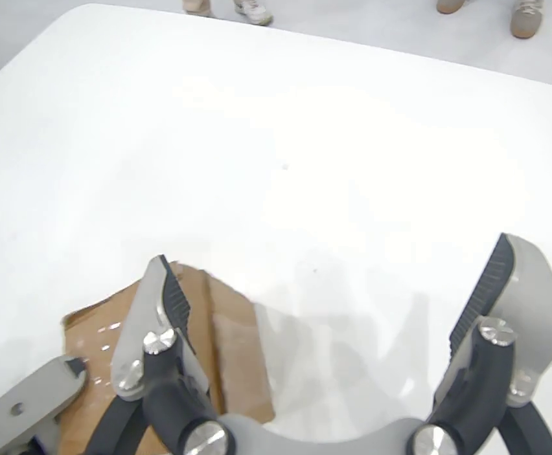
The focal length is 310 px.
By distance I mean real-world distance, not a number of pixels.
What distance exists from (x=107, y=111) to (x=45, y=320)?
0.24 metres

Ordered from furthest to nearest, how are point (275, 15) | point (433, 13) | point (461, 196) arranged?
point (275, 15), point (433, 13), point (461, 196)

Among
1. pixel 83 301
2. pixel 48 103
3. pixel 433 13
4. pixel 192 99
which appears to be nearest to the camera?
pixel 83 301

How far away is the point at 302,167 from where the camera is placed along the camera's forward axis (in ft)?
0.94

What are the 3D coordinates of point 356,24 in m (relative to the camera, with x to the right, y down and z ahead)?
(0.363, -0.910, 1.340)

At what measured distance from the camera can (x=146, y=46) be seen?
0.43 meters

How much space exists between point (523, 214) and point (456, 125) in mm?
102

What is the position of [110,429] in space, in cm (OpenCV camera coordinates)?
(-4.0, 4.9, 7.7)

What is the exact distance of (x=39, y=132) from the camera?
39.7 cm

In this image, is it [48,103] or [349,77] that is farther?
[48,103]

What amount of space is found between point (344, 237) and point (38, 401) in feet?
0.71

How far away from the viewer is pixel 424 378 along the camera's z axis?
18.8 cm

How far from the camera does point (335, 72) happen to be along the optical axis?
1.095ft

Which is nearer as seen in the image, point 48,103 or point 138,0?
point 48,103

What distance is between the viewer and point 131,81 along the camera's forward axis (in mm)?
404

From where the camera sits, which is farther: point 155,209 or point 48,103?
point 48,103

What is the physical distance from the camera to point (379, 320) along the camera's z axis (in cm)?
21.1

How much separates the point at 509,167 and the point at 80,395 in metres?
0.34

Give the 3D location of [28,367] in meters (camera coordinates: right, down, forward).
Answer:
(-0.202, 0.114, 0.261)

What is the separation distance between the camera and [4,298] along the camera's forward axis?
0.30m

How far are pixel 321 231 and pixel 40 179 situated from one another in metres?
0.32

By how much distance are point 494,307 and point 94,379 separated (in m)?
0.20

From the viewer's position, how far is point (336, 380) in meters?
0.20
